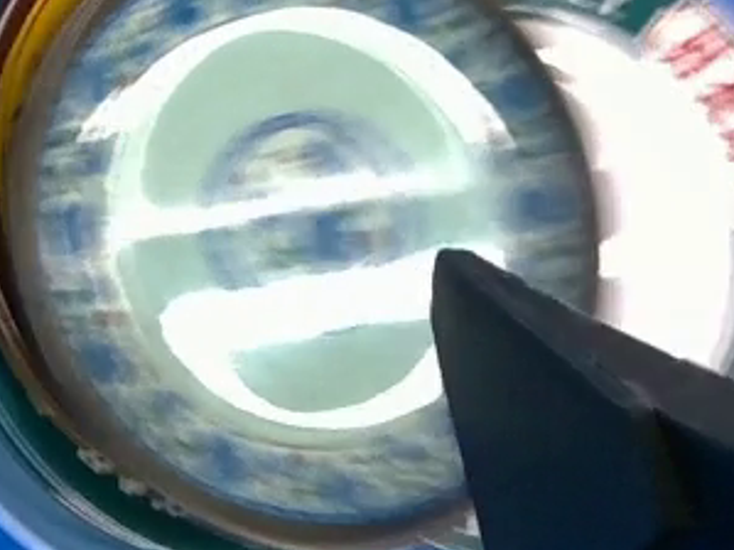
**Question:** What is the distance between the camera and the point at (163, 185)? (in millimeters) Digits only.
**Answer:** 209

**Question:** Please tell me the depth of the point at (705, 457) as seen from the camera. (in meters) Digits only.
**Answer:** 0.080

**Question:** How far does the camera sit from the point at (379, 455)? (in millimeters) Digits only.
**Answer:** 226

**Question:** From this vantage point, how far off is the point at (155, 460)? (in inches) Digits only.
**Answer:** 7.9

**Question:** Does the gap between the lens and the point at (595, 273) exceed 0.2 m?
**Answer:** Yep.

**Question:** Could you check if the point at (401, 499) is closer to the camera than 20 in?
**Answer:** Yep.

